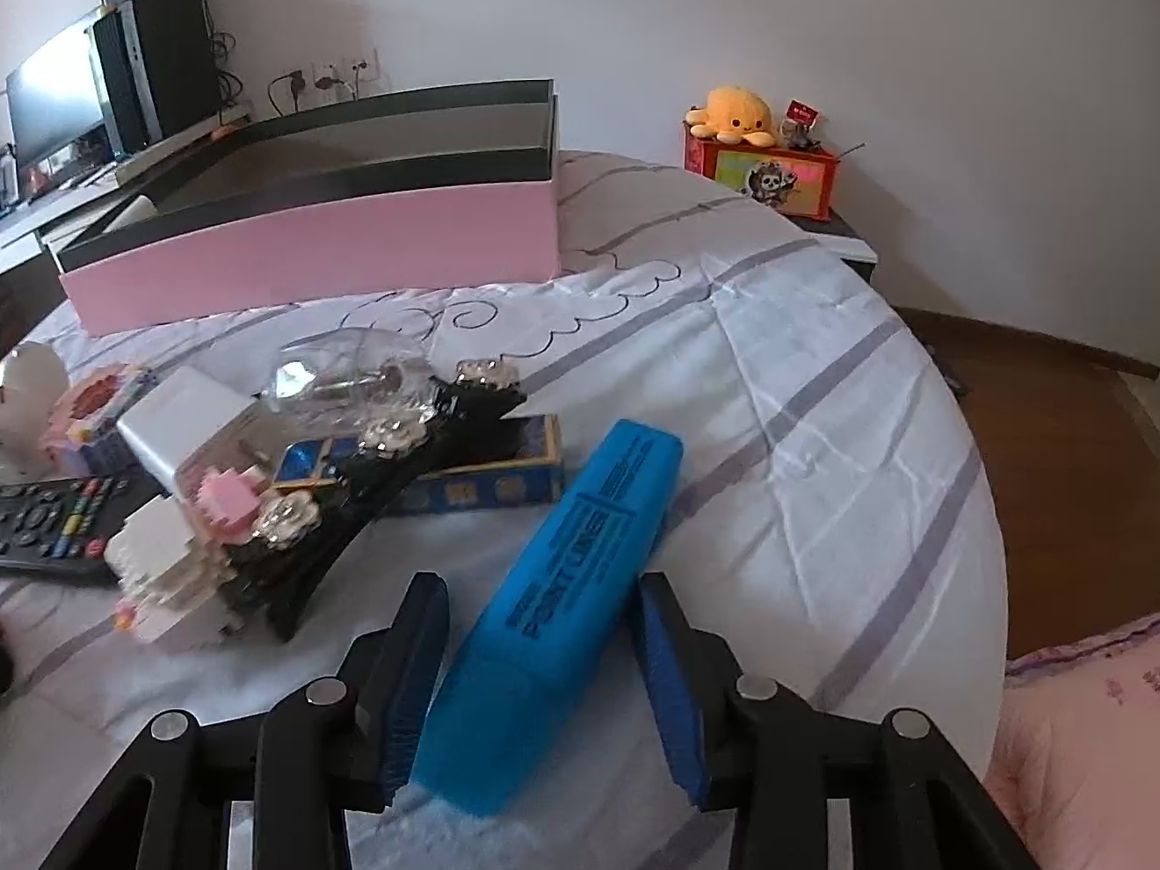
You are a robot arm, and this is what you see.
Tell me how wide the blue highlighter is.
~2.3cm.

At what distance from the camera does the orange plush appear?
~88.7cm.

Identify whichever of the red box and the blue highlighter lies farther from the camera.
The red box.

